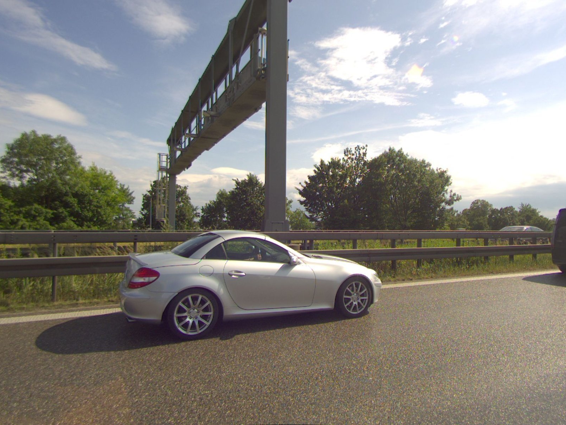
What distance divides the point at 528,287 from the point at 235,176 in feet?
125

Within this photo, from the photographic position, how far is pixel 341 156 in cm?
4264

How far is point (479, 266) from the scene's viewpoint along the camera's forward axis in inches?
408

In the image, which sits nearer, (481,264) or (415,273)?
(415,273)

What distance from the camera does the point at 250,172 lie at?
4274 centimetres

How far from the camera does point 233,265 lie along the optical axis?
4.58 m

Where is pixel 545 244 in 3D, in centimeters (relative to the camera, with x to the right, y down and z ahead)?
(766, 89, 1000)

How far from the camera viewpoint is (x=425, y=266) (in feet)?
32.0

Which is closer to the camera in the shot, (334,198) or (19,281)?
(19,281)

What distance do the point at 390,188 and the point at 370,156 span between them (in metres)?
4.54

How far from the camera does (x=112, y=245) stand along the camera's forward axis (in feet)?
27.1

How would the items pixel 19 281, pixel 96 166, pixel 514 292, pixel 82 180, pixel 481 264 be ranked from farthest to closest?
1. pixel 96 166
2. pixel 82 180
3. pixel 481 264
4. pixel 514 292
5. pixel 19 281

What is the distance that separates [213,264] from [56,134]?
31526mm

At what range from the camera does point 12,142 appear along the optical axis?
28260 mm

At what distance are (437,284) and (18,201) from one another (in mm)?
34848

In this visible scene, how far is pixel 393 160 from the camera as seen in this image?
40.0m

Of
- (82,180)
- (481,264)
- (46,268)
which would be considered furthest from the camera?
(82,180)

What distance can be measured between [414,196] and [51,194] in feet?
119

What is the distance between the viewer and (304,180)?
37608mm

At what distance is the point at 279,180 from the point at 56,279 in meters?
5.35

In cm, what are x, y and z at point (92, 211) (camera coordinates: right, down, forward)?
(-1686, -4, 3126)

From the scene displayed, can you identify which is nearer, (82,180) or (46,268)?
(46,268)

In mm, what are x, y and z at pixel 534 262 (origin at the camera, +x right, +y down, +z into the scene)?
(8540, 1616, 11643)
